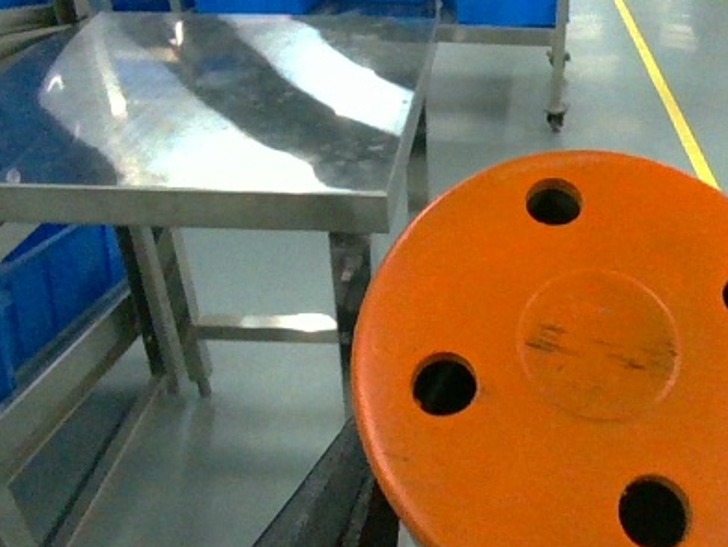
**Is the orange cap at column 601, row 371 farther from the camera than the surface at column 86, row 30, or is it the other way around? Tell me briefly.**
the surface at column 86, row 30

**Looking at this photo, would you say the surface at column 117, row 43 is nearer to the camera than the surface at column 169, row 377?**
Yes.

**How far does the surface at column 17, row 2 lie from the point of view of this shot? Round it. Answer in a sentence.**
It's 115cm away.

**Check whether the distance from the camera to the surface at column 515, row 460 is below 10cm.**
Yes.

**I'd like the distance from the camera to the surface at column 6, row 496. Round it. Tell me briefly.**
97cm or so.

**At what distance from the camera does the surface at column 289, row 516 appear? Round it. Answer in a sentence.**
Its depth is about 8cm.

